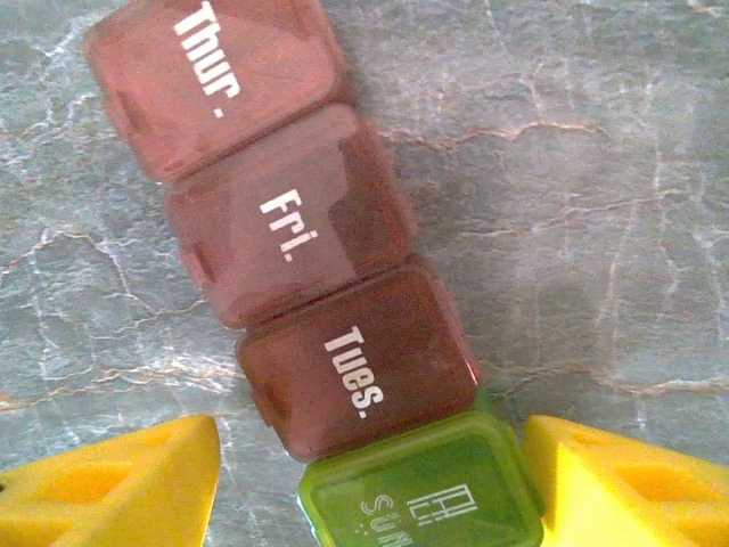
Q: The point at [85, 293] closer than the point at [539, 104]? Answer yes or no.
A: No.
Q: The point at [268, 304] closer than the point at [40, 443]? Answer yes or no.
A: Yes.
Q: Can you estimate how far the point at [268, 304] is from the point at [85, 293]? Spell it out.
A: Six centimetres.
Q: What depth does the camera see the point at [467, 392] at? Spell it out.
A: Eight centimetres.
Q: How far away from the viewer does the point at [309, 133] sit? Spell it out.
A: Seven centimetres.
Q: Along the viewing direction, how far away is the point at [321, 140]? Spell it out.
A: Seven centimetres.
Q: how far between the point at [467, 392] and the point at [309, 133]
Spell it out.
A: Five centimetres.
